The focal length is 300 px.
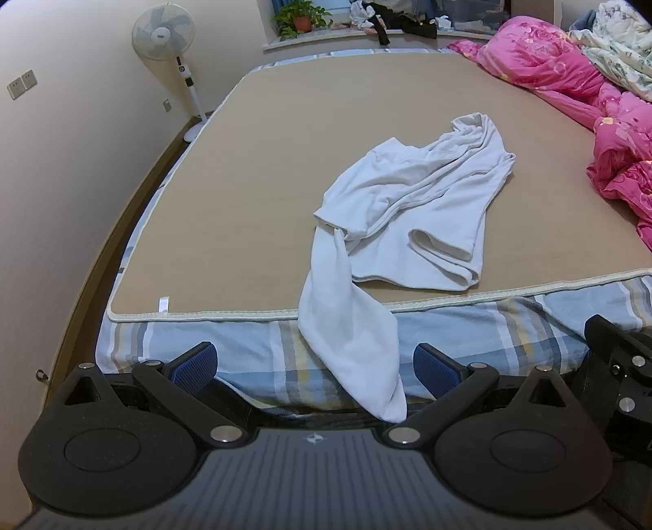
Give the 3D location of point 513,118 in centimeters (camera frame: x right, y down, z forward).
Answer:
(64.9, -51.0, 78.2)

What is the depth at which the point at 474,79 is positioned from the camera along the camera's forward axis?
104.0 centimetres

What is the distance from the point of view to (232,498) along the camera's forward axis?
41 millimetres

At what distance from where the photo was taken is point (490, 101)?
87.5cm

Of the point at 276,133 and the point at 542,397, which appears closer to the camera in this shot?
the point at 542,397

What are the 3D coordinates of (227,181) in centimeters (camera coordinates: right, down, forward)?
(-23.7, -22.6, 72.6)

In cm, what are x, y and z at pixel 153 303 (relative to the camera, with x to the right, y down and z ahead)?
(-32.3, 6.3, 52.2)

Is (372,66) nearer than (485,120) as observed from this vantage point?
No

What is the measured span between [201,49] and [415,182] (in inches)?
86.29

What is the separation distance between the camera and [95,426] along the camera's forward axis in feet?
0.165

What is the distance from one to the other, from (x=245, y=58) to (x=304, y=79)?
1182mm

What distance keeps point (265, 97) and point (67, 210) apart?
115.8 centimetres

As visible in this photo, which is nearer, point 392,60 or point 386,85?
point 386,85

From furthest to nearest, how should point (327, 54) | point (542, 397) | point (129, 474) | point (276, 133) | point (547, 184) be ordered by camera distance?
point (327, 54), point (276, 133), point (547, 184), point (542, 397), point (129, 474)

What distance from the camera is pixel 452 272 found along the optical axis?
1.505 feet

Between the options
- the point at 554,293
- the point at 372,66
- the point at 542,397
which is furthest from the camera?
the point at 372,66

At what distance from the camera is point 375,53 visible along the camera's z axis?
4.606 ft

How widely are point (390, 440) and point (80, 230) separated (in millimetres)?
1791

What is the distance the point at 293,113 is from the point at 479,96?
27.75 inches

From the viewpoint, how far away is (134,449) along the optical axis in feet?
0.155

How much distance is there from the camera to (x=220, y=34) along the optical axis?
1.683 metres

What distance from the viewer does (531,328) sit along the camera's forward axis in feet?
1.327

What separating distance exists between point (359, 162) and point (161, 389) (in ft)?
2.183
